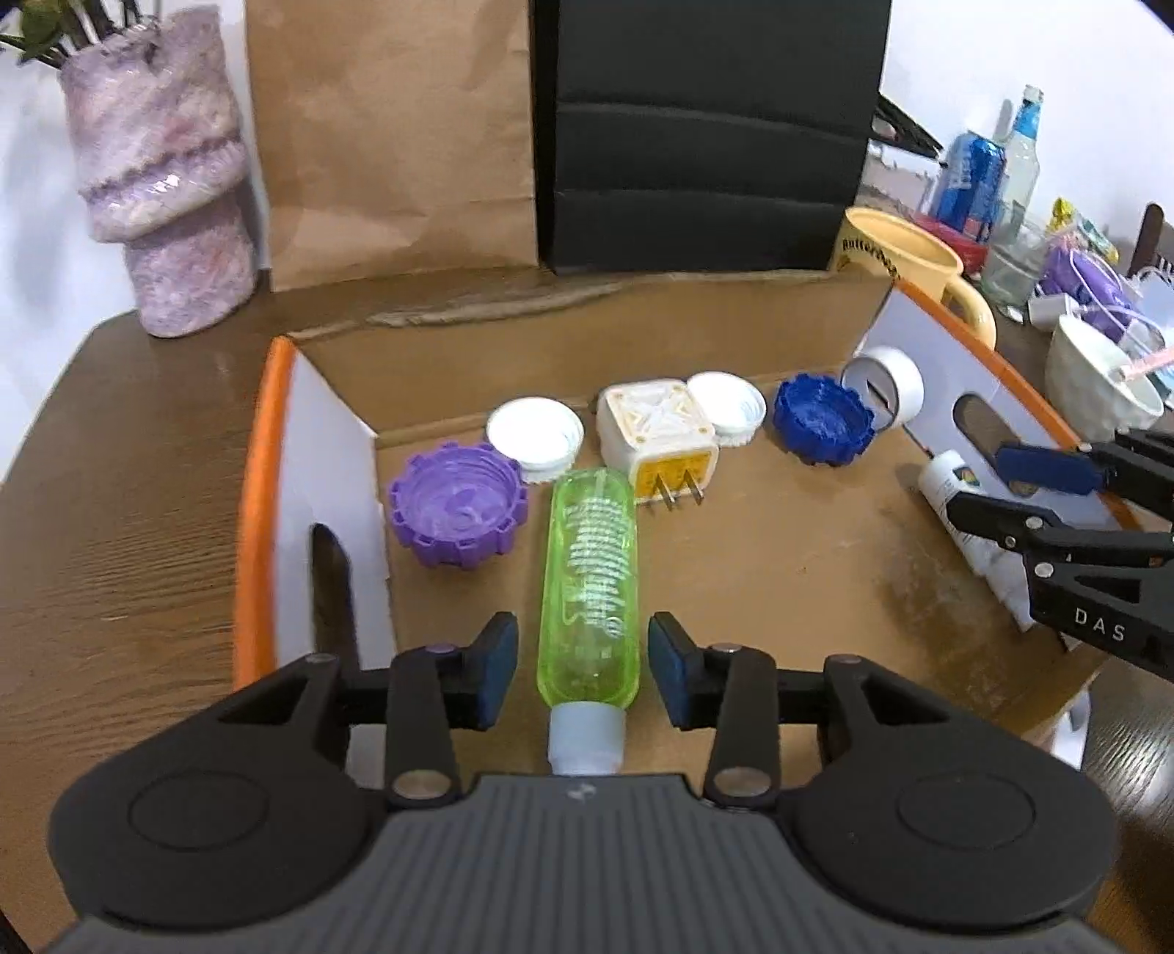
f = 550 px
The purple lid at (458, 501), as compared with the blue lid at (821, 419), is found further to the left in the image.
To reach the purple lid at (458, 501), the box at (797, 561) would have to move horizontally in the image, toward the left.
